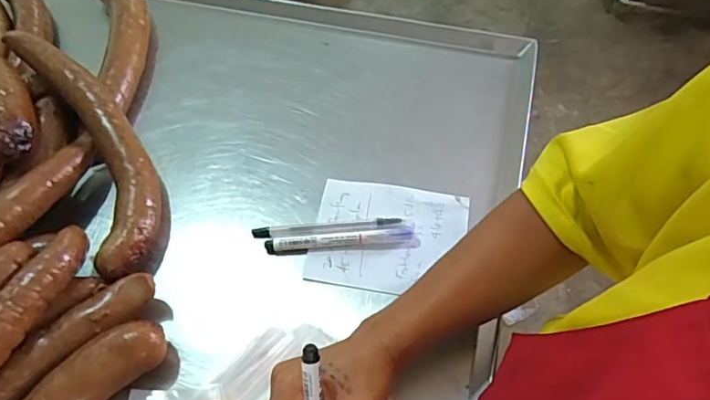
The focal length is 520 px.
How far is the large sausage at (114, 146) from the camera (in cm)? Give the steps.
Opposite edges: (23, 32), (118, 279)
Physical size ≈ 24.9 cm
Size in the image = √((118 - 23)² + (279 - 32)²) = 265 px
Depth = focal length · physical size / size in the image = 520 · 24.9 / 265 = 48.9 cm
